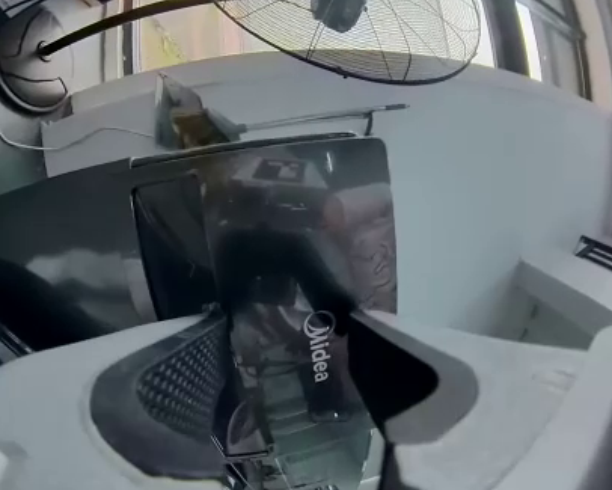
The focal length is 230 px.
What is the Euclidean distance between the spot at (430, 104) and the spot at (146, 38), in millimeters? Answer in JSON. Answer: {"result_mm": 1539}
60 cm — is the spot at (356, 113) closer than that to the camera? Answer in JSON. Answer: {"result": false}
